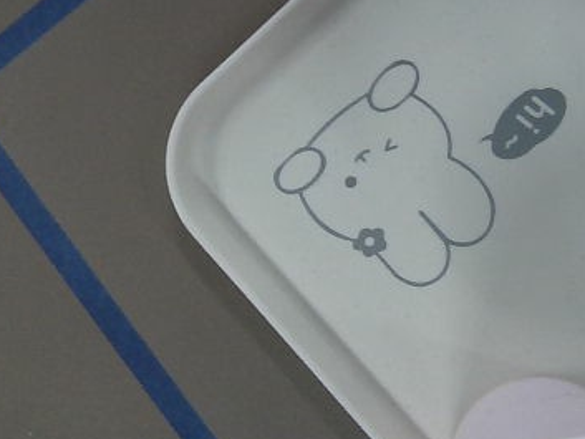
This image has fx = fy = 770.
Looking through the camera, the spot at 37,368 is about 27.2 cm away.
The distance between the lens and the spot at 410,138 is 24.9 cm.
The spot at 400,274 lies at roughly 25.3 cm from the camera.
